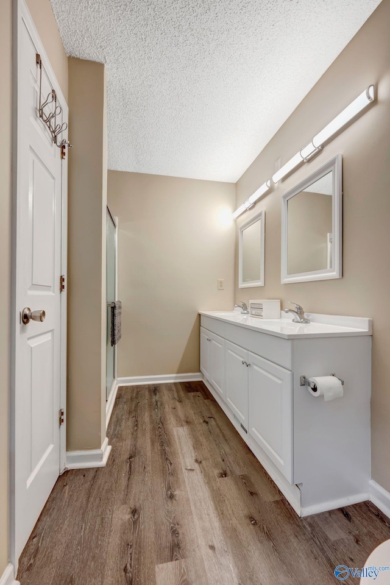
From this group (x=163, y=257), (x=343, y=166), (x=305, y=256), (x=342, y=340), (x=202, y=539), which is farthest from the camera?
(x=163, y=257)

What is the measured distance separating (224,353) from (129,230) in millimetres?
1687

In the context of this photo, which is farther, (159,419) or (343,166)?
(159,419)

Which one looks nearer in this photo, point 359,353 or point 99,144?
point 359,353

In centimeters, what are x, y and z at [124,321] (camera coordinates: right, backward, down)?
(-77, -279, 32)

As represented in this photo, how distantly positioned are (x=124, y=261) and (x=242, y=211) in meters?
1.40

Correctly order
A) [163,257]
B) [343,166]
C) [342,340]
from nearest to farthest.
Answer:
[342,340] → [343,166] → [163,257]

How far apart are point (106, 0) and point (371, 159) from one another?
4.96 ft

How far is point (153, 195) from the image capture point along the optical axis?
2.89 metres

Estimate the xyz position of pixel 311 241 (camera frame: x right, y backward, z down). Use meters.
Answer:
(0.79, -1.73, -0.34)

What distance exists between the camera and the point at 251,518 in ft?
3.68

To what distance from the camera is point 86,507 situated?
3.87 feet

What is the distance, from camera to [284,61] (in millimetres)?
1526

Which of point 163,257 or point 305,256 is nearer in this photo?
point 305,256

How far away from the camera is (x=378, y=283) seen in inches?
47.8

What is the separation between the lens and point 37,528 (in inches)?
42.2

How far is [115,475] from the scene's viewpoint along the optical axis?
1400 mm

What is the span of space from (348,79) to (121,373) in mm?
2957

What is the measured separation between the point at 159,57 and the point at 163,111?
43cm

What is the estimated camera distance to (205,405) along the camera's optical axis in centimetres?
228

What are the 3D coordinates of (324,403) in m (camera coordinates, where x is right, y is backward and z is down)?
(0.60, -1.19, 0.51)

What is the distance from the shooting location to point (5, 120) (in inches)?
33.2

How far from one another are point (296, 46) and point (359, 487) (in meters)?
2.33
